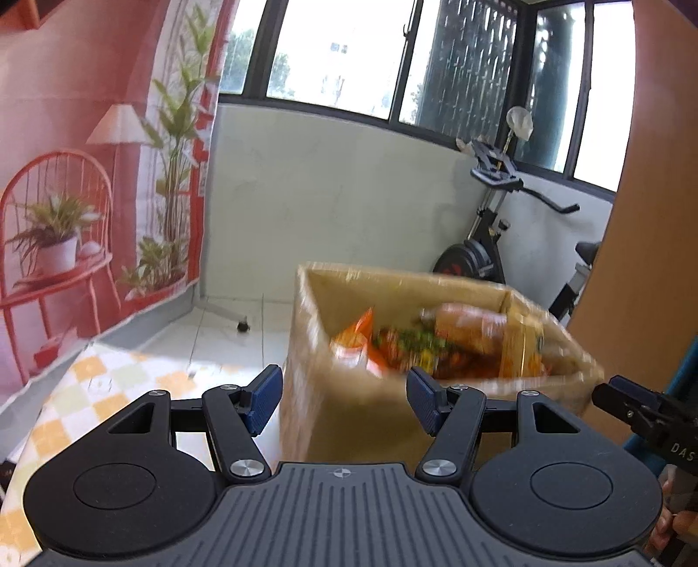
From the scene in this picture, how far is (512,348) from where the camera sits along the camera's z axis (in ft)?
0.953

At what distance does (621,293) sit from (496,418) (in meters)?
0.633

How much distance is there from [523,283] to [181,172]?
1573 mm

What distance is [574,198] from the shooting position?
110.8 centimetres

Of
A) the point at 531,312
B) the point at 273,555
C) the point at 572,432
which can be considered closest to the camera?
the point at 273,555

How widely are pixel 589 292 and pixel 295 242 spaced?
1336mm

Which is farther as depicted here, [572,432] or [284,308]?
[284,308]

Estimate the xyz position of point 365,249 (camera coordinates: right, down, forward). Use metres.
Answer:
(0.114, -0.245, 1.717)

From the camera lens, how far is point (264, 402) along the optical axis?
10.6 centimetres

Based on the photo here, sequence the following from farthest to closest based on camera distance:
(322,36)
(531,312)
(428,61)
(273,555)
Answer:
1. (428,61)
2. (322,36)
3. (531,312)
4. (273,555)

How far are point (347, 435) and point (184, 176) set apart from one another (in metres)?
1.192

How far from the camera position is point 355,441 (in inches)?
8.09

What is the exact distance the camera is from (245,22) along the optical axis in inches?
46.24

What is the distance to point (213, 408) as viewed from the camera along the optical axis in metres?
0.084

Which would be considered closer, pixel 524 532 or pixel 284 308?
pixel 524 532

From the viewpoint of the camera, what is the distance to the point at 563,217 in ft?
3.848

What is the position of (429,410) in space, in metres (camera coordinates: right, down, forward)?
(0.028, 0.038, 0.102)

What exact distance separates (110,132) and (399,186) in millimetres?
1334

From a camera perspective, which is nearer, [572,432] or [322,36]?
[572,432]

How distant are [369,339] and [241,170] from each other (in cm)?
134.1

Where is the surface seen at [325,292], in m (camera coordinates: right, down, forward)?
(-0.021, -0.004, 0.364)

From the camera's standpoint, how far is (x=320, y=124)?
4.555 ft

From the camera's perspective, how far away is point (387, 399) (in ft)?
0.622
